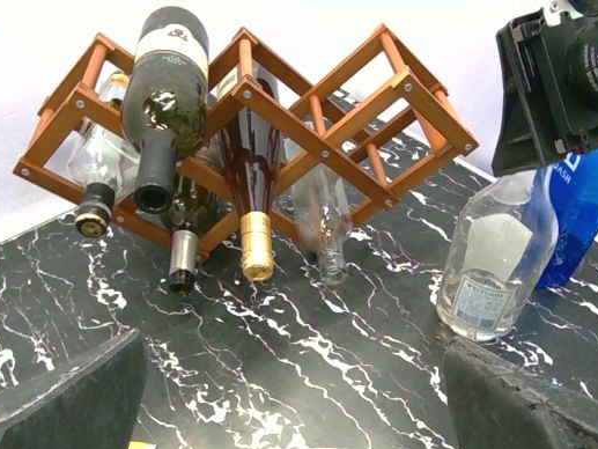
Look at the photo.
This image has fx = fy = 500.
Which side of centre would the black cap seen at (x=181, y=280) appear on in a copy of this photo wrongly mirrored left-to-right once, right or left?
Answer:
Right
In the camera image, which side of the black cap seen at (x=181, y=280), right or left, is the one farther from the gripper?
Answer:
Left
